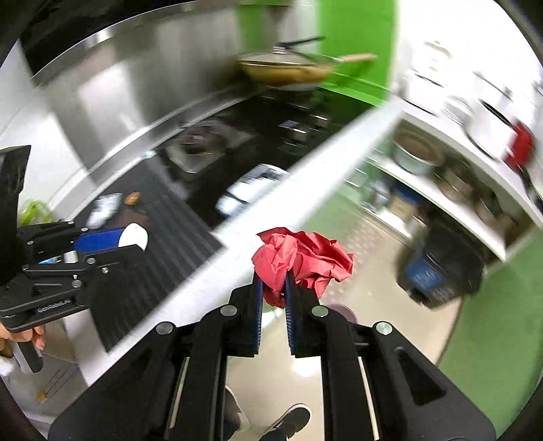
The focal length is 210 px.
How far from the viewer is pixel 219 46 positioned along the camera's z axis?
0.520 meters

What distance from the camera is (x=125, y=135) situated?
0.484 meters

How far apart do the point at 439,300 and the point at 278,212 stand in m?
1.049

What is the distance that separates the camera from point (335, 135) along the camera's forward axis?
1.662 ft

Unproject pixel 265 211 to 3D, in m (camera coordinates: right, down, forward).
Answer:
(-0.011, -0.016, 0.372)

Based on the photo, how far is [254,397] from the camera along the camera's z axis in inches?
28.38

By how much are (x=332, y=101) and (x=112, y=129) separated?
2.421 feet

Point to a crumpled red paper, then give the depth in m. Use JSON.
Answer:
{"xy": [302, 258], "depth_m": 0.132}

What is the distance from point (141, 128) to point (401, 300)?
141.4 cm

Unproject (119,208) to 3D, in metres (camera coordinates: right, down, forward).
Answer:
(-0.370, -0.029, 0.412)

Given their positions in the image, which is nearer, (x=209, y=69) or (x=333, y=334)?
(x=333, y=334)

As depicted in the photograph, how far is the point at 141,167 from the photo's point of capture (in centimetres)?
50.2

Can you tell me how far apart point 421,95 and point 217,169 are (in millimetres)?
905

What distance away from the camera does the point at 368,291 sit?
1.002 m

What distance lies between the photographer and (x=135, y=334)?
24.4cm

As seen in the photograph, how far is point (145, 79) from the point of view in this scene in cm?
42.8

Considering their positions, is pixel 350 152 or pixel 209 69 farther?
pixel 209 69

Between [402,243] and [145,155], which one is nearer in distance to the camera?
[145,155]
